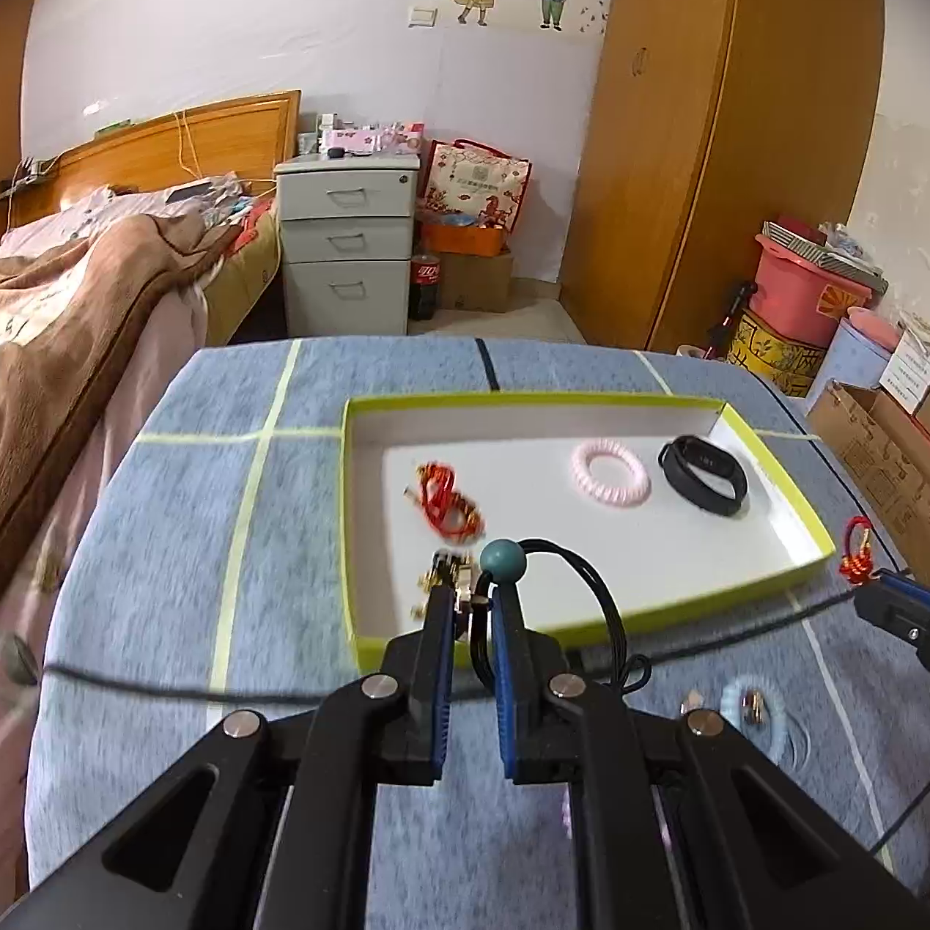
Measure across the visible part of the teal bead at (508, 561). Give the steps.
Actual span ≈ 1.3 cm
Endpoints: (479, 561), (526, 561)
Apparent span = 526 − 479 = 47 px
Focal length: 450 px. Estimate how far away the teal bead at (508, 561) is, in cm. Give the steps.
Depth = focal length × actual span ÷ apparent span = 450 × 1.3 ÷ 47 = 12.4 cm
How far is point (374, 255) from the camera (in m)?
1.160
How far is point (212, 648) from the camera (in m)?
0.165
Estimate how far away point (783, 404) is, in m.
0.386
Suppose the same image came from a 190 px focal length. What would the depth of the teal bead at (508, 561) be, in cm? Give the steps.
Depth = focal length × actual span ÷ apparent span = 190 × 1.3 ÷ 47 = 5.3 cm
